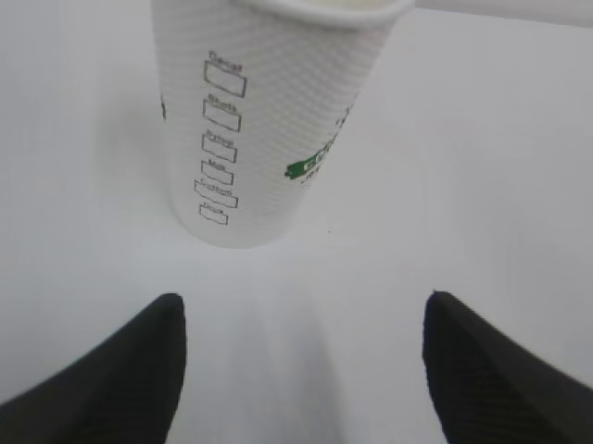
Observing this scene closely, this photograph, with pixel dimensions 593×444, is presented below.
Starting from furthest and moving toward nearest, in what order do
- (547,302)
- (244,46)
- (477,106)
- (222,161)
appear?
(477,106)
(547,302)
(222,161)
(244,46)

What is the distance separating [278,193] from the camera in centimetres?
16.1

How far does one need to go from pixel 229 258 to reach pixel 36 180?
8.5 cm

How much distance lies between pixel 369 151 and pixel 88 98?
0.147 meters

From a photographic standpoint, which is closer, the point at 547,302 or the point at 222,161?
the point at 222,161

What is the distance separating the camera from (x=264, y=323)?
6.69 inches

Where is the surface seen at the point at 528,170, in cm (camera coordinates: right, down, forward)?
(13.8, -2.2, 27.2)

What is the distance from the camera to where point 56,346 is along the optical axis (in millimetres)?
147

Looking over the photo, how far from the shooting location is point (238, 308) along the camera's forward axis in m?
0.171

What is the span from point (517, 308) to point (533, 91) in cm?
20.7

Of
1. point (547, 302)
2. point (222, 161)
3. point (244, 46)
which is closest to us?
point (244, 46)

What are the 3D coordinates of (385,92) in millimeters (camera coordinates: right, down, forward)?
(58, -75, 296)

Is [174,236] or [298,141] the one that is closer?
[298,141]

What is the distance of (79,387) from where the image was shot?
7.4cm

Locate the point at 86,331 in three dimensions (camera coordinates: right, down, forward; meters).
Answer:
(-0.070, 0.041, 0.152)

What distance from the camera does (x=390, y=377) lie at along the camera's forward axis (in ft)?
0.549

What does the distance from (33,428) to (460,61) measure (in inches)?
13.97

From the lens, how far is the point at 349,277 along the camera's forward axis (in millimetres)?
192

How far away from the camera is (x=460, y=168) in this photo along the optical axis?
259 mm

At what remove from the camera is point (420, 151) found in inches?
10.31

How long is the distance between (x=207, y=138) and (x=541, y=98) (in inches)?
11.44

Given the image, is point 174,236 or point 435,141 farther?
point 435,141

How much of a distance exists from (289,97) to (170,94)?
0.137 feet
